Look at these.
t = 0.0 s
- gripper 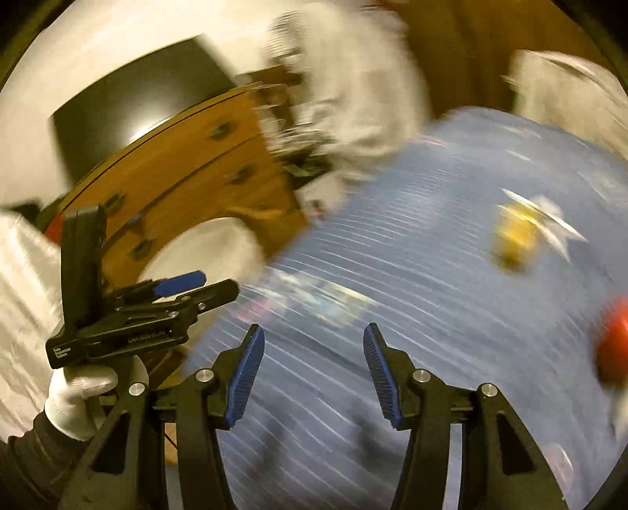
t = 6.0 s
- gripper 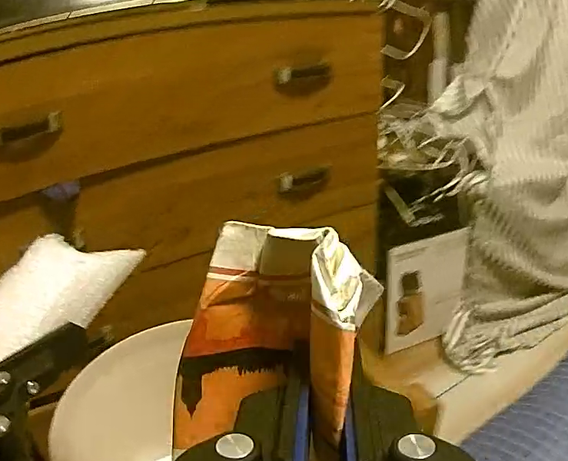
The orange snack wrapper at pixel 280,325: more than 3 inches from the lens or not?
yes

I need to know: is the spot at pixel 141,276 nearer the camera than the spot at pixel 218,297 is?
no

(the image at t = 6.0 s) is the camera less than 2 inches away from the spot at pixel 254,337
no

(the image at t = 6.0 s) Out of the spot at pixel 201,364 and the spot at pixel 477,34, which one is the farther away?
That's the spot at pixel 477,34.

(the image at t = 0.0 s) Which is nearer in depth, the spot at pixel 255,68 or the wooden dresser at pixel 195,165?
The wooden dresser at pixel 195,165 is the nearer one.

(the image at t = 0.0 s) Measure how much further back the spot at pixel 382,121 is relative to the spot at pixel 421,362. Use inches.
The spot at pixel 382,121 is farther by 35.1 inches.

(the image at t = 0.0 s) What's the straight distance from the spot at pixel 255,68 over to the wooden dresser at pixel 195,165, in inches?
Around 33.6 inches.

